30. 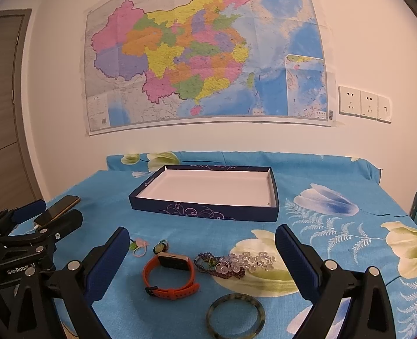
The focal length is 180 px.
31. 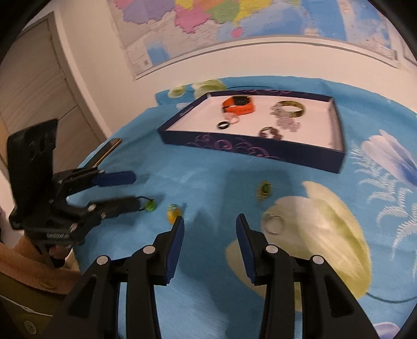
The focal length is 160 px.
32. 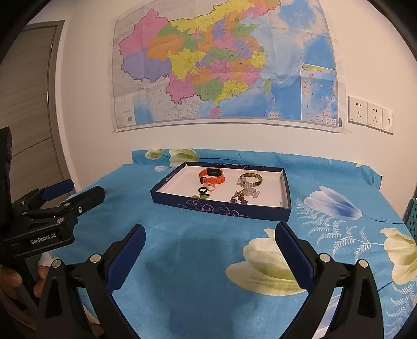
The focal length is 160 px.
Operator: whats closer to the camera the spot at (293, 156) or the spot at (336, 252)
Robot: The spot at (336, 252)
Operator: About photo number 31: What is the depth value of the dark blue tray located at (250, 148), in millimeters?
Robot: 193mm
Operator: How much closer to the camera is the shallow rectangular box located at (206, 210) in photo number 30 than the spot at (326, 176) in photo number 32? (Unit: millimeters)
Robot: 87mm
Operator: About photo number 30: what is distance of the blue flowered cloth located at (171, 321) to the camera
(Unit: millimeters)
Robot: 137mm
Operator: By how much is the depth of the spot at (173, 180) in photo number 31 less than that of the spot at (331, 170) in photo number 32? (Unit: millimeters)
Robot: 196mm
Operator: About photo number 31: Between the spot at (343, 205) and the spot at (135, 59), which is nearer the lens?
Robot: The spot at (343, 205)
